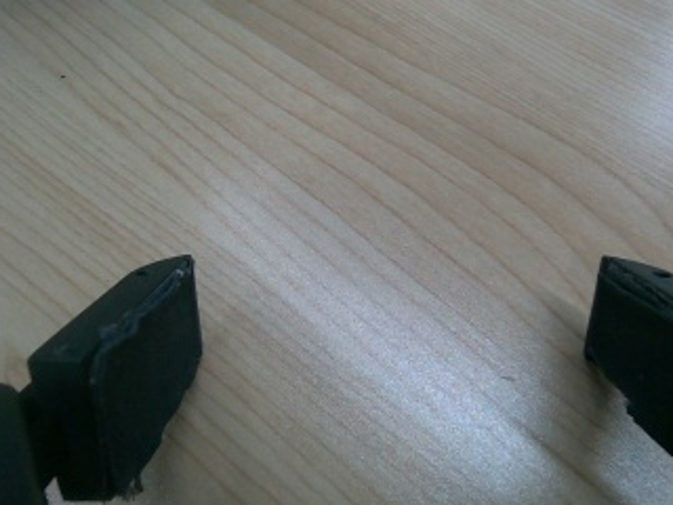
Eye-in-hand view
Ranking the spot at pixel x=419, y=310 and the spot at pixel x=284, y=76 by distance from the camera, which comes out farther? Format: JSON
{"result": "spot at pixel x=284, y=76"}

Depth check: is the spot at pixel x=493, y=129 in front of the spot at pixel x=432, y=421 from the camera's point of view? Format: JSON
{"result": false}

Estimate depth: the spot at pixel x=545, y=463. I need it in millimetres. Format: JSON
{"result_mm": 89}

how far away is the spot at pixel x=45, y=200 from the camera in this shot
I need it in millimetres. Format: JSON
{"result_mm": 123}

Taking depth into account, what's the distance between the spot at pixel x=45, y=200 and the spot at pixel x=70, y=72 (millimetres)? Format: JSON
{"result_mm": 49}

